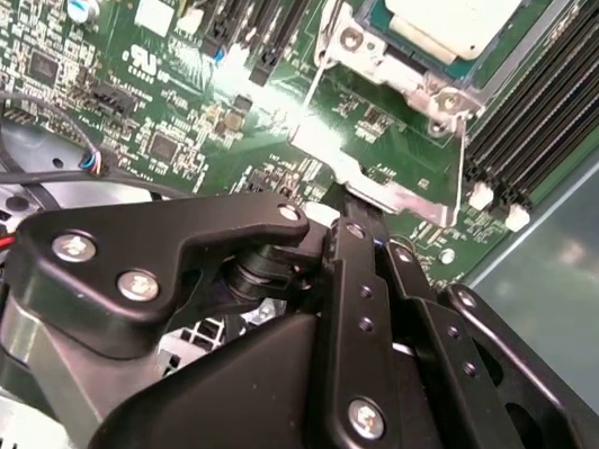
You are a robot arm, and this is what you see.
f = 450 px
Need depth of the silvery cpu cover at pixel (x=392, y=65) from the camera.
1. 3 inches
2. 7 inches
3. 1 inch
Answer:
2
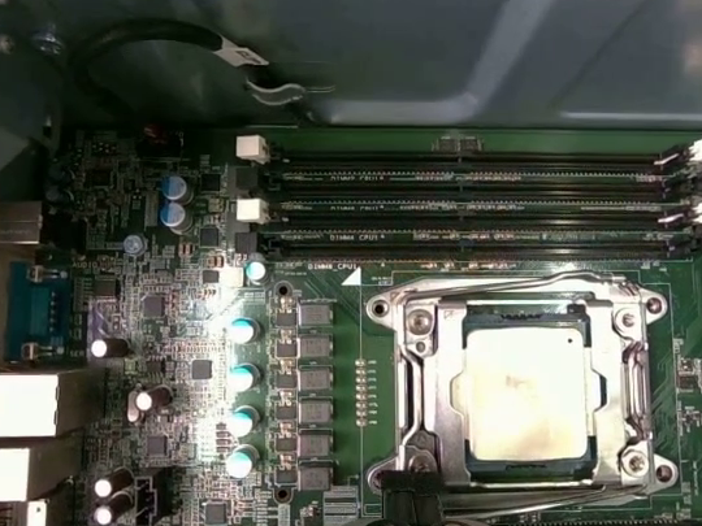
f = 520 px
Need depth of the green motherboard at pixel (x=152, y=347) from the camera.
1. 7 inches
2. 4 inches
Answer:
1
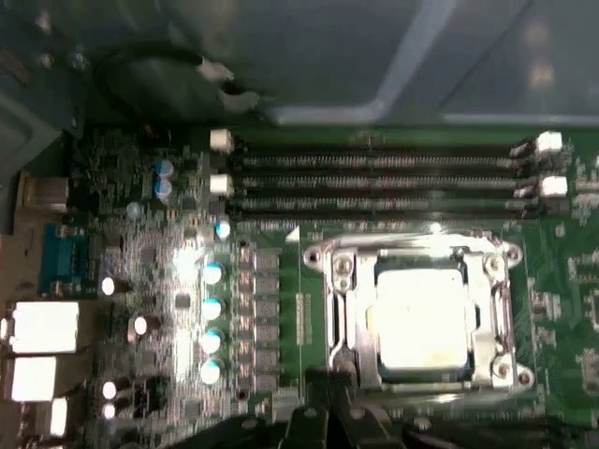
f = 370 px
Need depth of the green motherboard at pixel (x=282, y=282) from the camera.
1. 7 inches
2. 13 inches
Answer:
1
